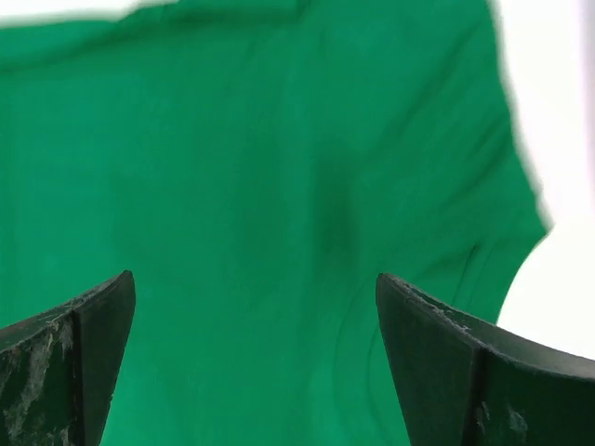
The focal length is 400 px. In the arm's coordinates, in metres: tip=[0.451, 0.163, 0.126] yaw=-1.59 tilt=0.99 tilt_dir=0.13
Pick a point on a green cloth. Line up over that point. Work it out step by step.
Green cloth: pixel (249, 149)
Where the gripper would land: (292, 275)
Gap right in the image ~ -0.027 m
Gap up in the image ~ 0.081 m
Image right, in the arm's axes = (cos(yaw), sin(yaw)) = (cos(-1.59), sin(-1.59)) = (-0.019, -1.000)
Image up, in the arm's axes = (-sin(yaw), cos(yaw)) = (1.000, -0.019)
Move = gap right * image right + gap up * image up = -0.027 * (-0.019, -1.000) + 0.081 * (1.000, -0.019) = (0.082, 0.025) m
Target = tip + move = (0.451, 0.163) + (0.082, 0.025) = (0.533, 0.188) m
Distance to move = sqrt(0.082**2 + 0.025**2) = 0.086 m
Lined up already (within 0.02 m)? 0.086 >= 0.02, so no
